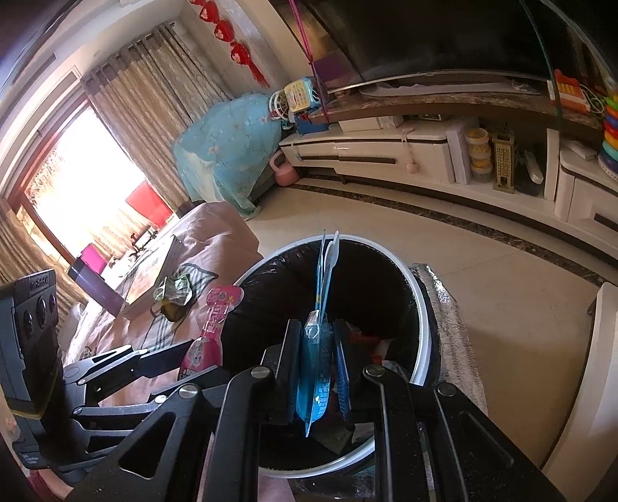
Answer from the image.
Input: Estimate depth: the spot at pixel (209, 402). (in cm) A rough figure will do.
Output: about 6 cm
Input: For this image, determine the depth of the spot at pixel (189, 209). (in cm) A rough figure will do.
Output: about 213 cm
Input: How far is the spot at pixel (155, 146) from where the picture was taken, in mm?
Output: about 1728 mm
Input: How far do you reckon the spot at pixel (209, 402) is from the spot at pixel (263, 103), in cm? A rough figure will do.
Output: about 178 cm
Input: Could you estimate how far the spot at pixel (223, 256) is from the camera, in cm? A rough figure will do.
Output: about 36 cm
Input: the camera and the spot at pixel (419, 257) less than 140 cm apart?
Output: yes
